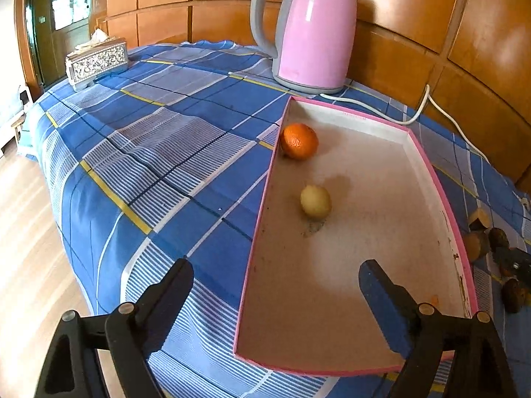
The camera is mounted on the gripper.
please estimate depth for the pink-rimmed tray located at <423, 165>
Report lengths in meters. about 0.241 meters
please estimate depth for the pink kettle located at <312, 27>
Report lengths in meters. about 0.288 meters
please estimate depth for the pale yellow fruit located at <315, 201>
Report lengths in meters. about 0.175 meters
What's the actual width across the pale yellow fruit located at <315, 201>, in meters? about 0.025 meters
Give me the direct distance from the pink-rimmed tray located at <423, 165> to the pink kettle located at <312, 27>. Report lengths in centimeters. about 27.0 centimeters
